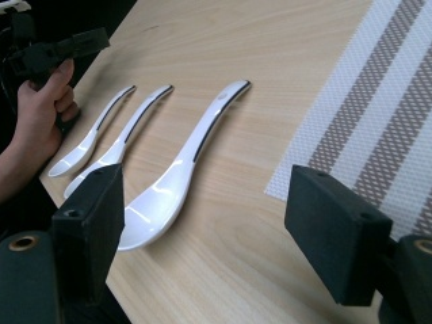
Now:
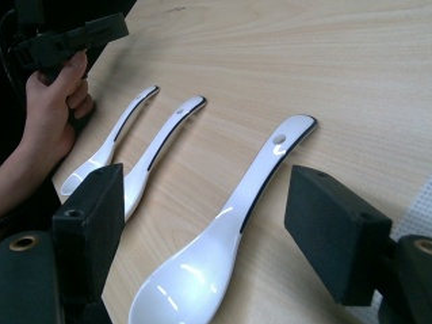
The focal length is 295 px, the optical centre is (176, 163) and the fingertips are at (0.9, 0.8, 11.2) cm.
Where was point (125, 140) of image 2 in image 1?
[106, 130]
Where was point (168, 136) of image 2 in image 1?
[140, 116]
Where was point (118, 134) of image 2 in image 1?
[100, 125]
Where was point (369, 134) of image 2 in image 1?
[294, 87]
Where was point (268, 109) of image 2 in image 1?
[218, 83]
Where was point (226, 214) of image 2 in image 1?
[183, 158]
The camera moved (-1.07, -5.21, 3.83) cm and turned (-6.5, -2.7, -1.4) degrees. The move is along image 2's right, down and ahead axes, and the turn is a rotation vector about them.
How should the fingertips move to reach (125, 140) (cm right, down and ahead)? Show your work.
In image 1: (106, 130)
Lens distortion: small
Corrected for the turn = (106, 130) rotated by (6.5, 2.7, 1.4) degrees = (121, 94)
Disparity in y = 94 - 140 = -46 px
Pixels from centre = 94 - 163 = -69 px
Depth = (focal length × move down - pixels from centre × move ahead) / disparity = (295 × (-5.21) - (-69) × 3.83) / (-46) = (-1536.95 - (-264.27)) / (-46) = -1272.68 / (-46) = 27.7 cm
Right of the camera = (x - centre x) × depth / focal length = (125 - 176) × 27.7 / 295 = -4.8 cm
Down from the camera = (y - centre y) × depth / focal length = (140 - 163) × 27.7 / 295 = -2.2 cm
From the fingertips = (right, down, depth) - fingertips = (-4.8, -2.2, 27.7) - (0.9, 0.8, 11.2) = (-5.7, -3.0, 16.5) cm
Is that point where the fingertips would close? no
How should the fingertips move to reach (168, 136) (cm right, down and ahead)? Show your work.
In image 1: (140, 116)
Lens distortion: small
Corrected for the turn = (140, 116) rotated by (6.5, 2.7, 1.4) degrees = (155, 80)
Disparity in y = 80 - 136 = -56 px
Pixels from centre = 80 - 163 = -83 px
Depth = (focal length × move down - pixels from centre × move ahead) / disparity = (295 × (-5.21) - (-83) × 3.83) / (-56) = (-1536.95 - (-317.89)) / (-56) = -1219.06 / (-56) = 21.8 cm
Right of the camera = (x - centre x) × depth / focal length = (168 - 176) × 21.8 / 295 = -0.6 cm
Down from the camera = (y - centre y) × depth / focal length = (136 - 163) × 21.8 / 295 = -2.0 cm
From the fingertips = (right, down, depth) - fingertips = (-0.6, -2.0, 21.8) - (0.9, 0.8, 11.2) = (-1.5, -2.8, 10.6) cm
Is that point where the fingertips would close? no
